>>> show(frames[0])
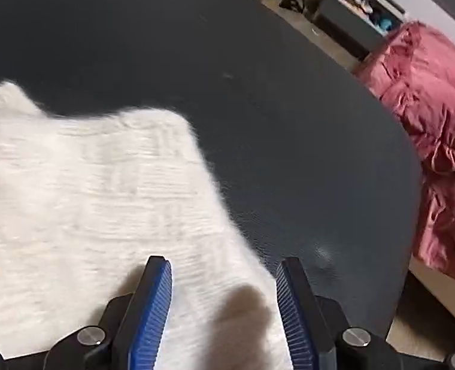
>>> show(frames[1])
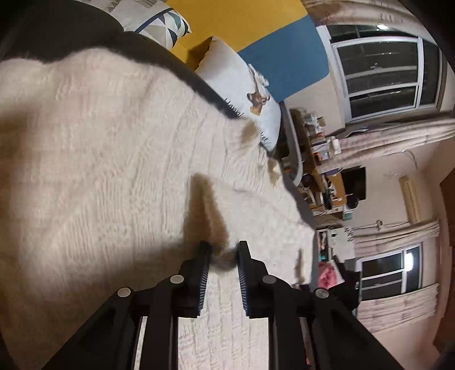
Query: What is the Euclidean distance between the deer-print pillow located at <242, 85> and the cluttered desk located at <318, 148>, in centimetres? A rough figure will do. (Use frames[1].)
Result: Straight line: 89 cm.
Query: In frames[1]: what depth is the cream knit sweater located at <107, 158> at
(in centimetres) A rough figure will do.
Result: Approximately 7 cm.
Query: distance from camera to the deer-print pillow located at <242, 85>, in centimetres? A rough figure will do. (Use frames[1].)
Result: About 50 cm from the camera.
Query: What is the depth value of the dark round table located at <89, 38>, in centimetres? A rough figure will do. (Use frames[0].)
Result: The camera is 31 cm from the dark round table located at <89, 38>.
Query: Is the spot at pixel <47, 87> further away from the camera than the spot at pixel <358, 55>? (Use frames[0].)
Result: no
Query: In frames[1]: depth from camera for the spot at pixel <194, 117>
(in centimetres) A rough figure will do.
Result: It's about 13 cm away.
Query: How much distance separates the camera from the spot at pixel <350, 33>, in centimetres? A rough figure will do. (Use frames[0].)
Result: The camera is 235 cm from the spot at pixel <350, 33>.
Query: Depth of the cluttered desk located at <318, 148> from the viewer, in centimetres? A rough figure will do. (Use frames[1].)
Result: I'd say 112 cm.
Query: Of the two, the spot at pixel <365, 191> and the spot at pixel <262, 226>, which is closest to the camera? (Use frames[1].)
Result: The spot at pixel <262, 226> is nearer.
